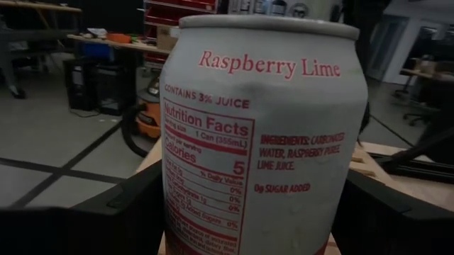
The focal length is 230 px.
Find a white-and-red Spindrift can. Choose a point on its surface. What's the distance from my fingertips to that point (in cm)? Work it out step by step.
Where the fingertips would meet: pixel (249, 169), depth ≈ 11.0 cm
White-and-red Spindrift can: pixel (259, 134), depth ≈ 6.0 cm
Forward = object depth − fingertip depth = 6.0 − 11.0 = -5.0 cm
Right of the fingertips ≈ -0.2 cm
Down from the fingertips ≈ -1.8 cm
Straight-line distance = √(forward² + right² + down²) = √((-5.0)² + (-0.2)² + (-1.8)²) = 5.3 cm
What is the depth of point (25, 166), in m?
1.59
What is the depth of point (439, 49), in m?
4.45
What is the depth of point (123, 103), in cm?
254.6
